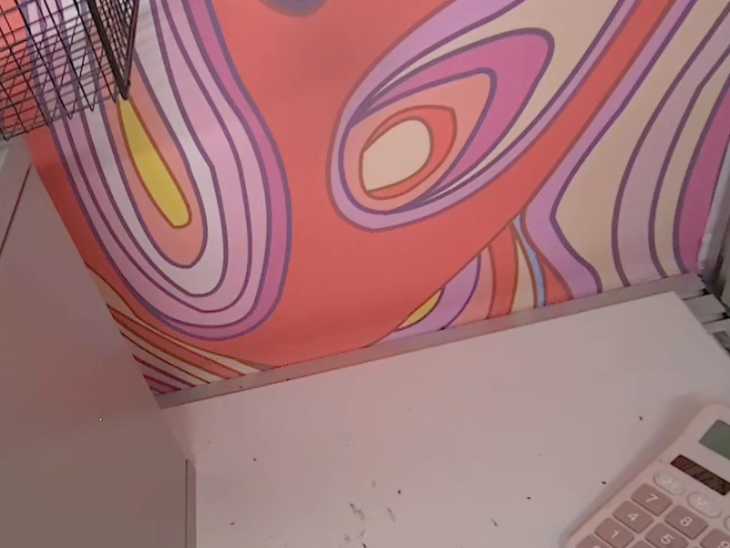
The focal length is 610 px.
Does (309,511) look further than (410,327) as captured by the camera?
No

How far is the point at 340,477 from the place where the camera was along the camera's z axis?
550 mm

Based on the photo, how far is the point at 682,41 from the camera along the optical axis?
575 mm

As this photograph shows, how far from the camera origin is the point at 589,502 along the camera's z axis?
51.9cm

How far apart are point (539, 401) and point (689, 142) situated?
224mm

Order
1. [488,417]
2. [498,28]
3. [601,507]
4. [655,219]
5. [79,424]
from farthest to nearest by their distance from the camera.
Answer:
[655,219] → [488,417] → [498,28] → [601,507] → [79,424]

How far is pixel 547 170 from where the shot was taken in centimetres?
61.6

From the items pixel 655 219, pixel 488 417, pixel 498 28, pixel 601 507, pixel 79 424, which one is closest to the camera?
pixel 79 424

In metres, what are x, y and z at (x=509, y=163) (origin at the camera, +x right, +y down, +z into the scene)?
(0.109, -0.082, 0.605)

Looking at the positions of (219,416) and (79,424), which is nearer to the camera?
(79,424)

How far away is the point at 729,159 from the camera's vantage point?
641mm

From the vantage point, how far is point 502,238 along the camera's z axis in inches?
25.50

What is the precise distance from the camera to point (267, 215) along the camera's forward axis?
1.912ft

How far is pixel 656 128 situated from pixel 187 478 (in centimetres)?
47.0

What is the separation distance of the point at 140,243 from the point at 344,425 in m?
0.253

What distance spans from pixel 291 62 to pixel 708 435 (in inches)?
15.22

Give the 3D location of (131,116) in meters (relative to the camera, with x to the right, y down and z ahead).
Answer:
(-0.194, -0.127, 0.504)

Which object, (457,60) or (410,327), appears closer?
(457,60)

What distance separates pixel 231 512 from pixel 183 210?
266 millimetres

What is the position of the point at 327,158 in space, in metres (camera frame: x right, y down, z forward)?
(-0.038, -0.092, 0.565)

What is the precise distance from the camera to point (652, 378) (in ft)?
1.963

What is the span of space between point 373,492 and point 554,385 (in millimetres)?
179

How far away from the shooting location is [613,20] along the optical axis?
55.4 centimetres
